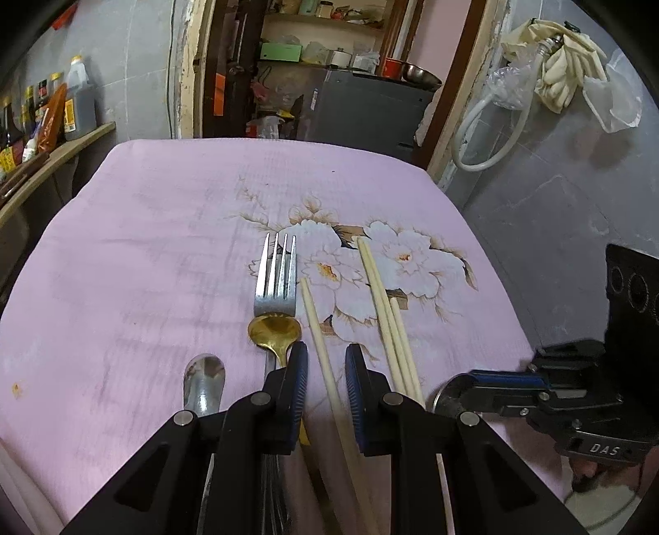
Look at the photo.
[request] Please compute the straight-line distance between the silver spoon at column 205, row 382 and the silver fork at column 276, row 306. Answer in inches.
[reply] around 2.4 inches
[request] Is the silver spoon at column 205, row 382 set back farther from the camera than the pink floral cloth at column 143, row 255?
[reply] no
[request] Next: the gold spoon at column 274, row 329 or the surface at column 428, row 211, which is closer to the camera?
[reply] the gold spoon at column 274, row 329
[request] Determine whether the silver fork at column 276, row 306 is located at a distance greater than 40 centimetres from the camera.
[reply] no
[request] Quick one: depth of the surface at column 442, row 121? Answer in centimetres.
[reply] around 56.4 centimetres
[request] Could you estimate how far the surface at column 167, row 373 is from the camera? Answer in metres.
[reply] around 0.107 metres
